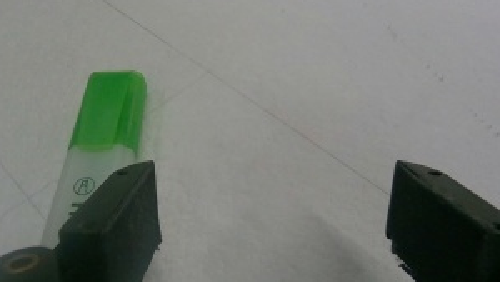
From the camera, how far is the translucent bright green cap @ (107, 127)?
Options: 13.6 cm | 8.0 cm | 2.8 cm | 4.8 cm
13.6 cm
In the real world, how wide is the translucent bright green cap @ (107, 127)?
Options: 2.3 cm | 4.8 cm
2.3 cm
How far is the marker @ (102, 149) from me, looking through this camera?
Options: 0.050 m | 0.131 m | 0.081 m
0.131 m
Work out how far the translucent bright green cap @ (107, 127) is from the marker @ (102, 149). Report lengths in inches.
0.4 in
